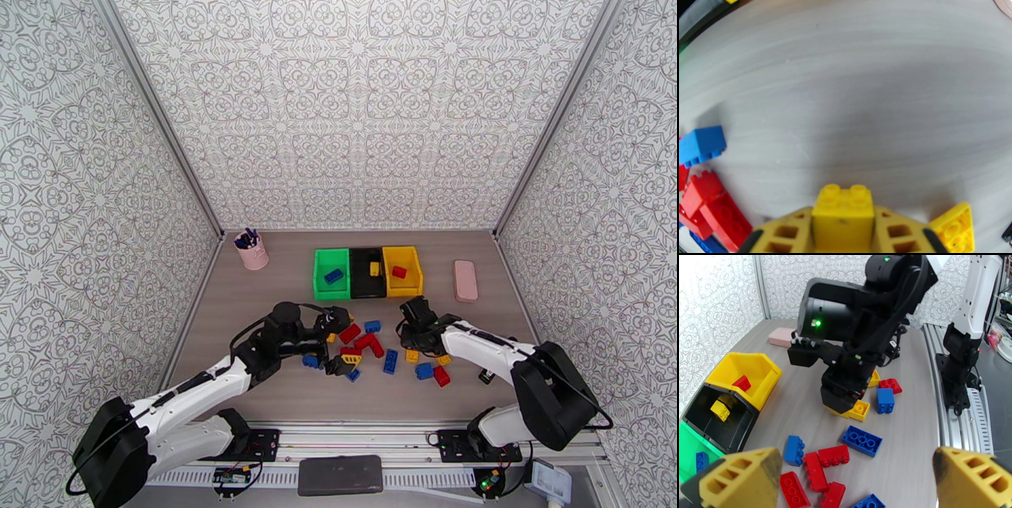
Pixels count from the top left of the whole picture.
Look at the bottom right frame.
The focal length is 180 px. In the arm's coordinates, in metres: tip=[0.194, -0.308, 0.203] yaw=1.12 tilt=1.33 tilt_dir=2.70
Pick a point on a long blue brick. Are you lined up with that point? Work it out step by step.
Long blue brick: pixel (861, 440)
Where the gripper would land if it went straight down: (857, 500)
Offset right in the picture ≈ 0.008 m
Offset up in the picture ≈ 0.106 m
Picture right, in the arm's axes = (cos(yaw), sin(yaw)) = (cos(1.12), sin(1.12)) = (0.436, 0.900)
Picture up, in the arm's axes = (-sin(yaw), cos(yaw)) = (-0.900, 0.436)
Move = offset right * picture right + offset up * picture up = 0.008 * (0.436, 0.900) + 0.106 * (-0.900, 0.436) = (-0.092, 0.053) m
Goal = tip + move = (0.194, -0.308) + (-0.092, 0.053) = (0.102, -0.255) m
Distance to move = sqrt((-0.092)^2 + 0.053^2) = 0.106 m
Lined up (within 0.02 m)? 0.106 >= 0.02, so no
